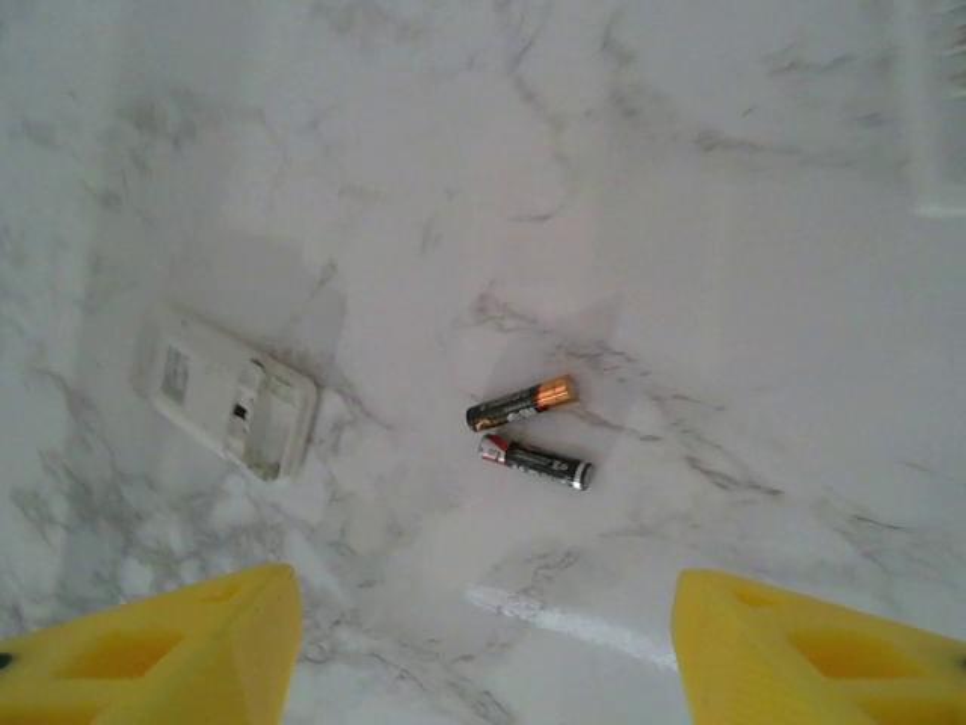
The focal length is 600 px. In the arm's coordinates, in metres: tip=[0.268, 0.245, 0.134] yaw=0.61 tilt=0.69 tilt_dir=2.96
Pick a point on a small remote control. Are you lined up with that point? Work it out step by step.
Small remote control: pixel (227, 396)
Spot straight below the gripper: (670, 491)
Error right in the picture ≈ -0.201 m
Error up in the picture ≈ 0.030 m
Picture right, in the arm's axes = (cos(yaw), sin(yaw)) = (cos(0.61), sin(0.61)) = (0.820, 0.573)
Picture up, in the arm's axes = (-sin(yaw), cos(yaw)) = (-0.573, 0.820)
Move = error right · picture right + error up · picture up = -0.201 · (0.820, 0.573) + 0.030 · (-0.573, 0.820) = (-0.182, -0.091) m
New position = tip + move = (0.268, 0.245) + (-0.182, -0.091) = (0.086, 0.154) m
Distance to move = √((-0.182)² + (-0.091)²) = 0.203 m
Lined up (within 0.02 m)? 0.203 ≥ 0.02, so no
